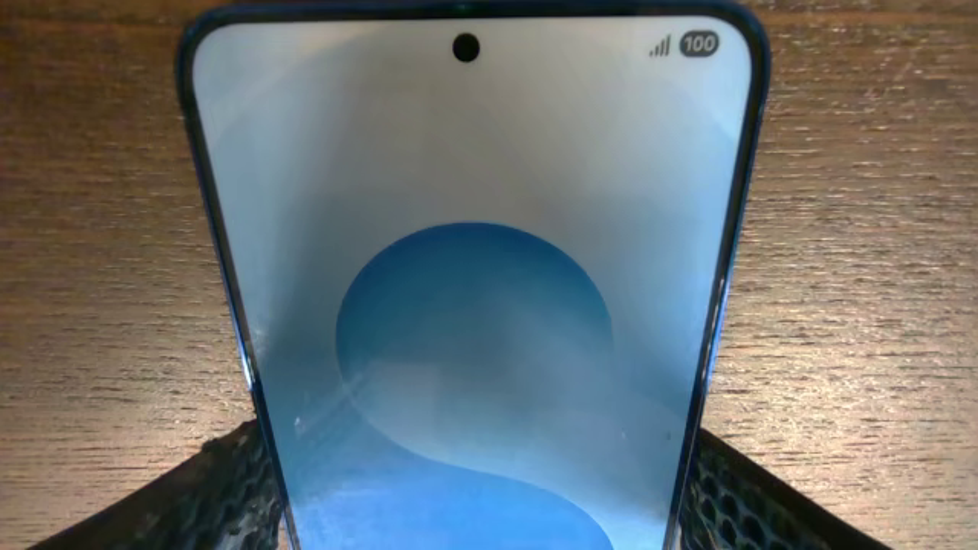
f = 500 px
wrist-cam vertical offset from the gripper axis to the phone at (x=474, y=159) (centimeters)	5.8 up
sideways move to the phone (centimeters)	0.1 to the left
